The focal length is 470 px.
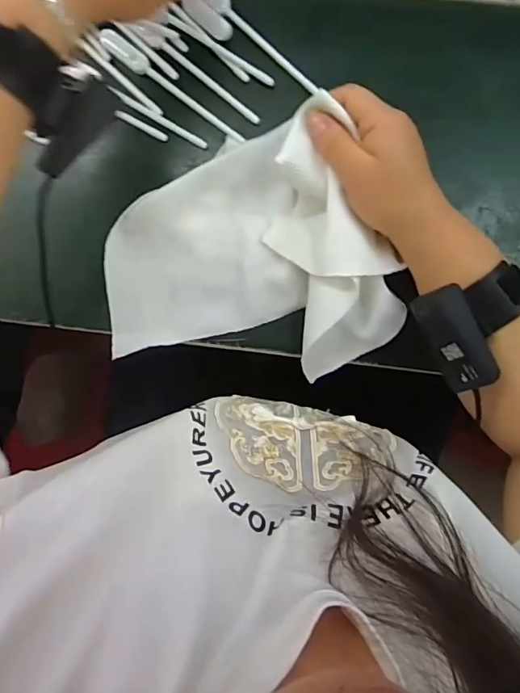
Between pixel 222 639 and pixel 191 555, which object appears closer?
pixel 222 639

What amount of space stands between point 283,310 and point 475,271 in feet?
0.475

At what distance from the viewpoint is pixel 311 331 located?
368mm

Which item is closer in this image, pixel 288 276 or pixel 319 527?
pixel 319 527

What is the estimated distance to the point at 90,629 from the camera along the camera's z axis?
0.187m

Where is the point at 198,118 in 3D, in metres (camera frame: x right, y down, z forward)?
(-0.051, -0.188, 0.388)

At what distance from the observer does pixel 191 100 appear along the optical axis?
38.7 centimetres

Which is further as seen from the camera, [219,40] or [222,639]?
[219,40]

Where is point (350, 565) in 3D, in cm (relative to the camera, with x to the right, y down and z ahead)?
(5.0, 12.2, 26.2)

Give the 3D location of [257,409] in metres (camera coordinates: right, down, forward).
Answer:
(-0.002, 0.047, 0.350)

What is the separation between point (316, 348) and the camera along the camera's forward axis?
1.263ft

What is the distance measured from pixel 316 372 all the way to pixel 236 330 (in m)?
0.075

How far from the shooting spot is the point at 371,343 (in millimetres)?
371

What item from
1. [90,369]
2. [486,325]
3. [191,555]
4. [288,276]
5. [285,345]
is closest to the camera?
[191,555]

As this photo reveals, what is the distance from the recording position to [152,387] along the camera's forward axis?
68.4 cm

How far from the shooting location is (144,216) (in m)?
0.382

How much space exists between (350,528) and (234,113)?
32.8 cm

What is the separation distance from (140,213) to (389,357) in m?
0.232

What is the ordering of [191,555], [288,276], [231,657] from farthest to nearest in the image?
[288,276]
[191,555]
[231,657]

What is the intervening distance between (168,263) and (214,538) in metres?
0.224

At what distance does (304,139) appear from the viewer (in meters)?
0.325

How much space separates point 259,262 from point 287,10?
241 mm

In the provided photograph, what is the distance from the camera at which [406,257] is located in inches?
13.66
